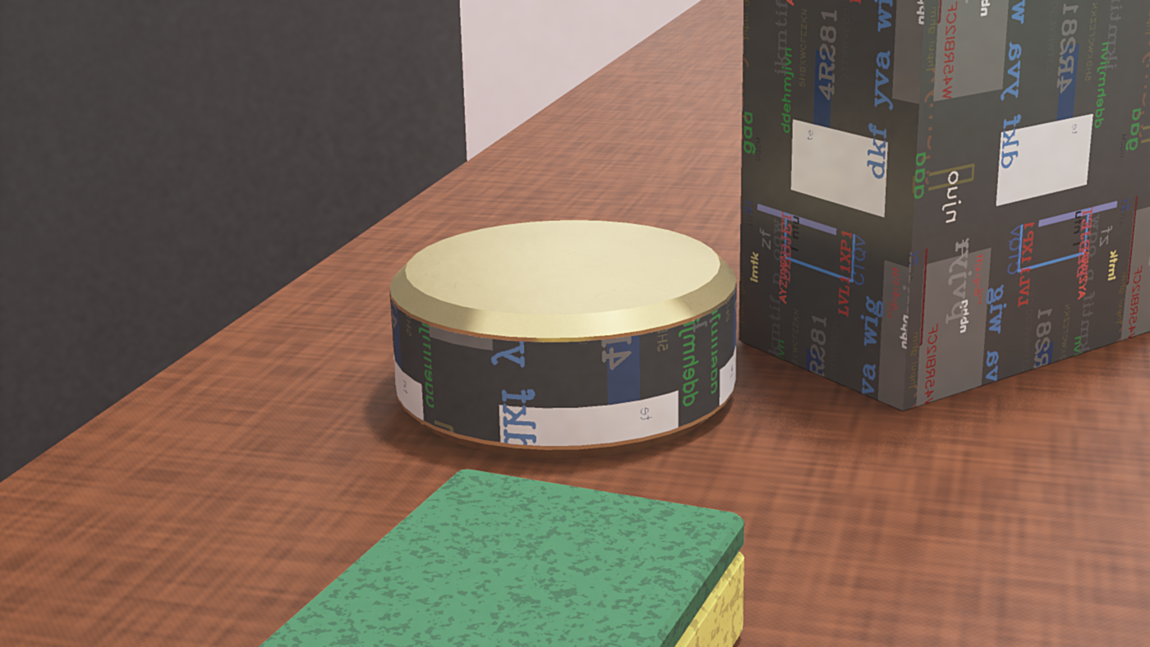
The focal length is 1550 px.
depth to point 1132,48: 38.8 centimetres.
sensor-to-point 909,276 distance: 36.5 centimetres.
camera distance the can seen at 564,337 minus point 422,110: -84.0 centimetres.
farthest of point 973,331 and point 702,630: Point 973,331.
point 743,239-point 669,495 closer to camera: Point 669,495.
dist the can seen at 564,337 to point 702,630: 10.1 centimetres.
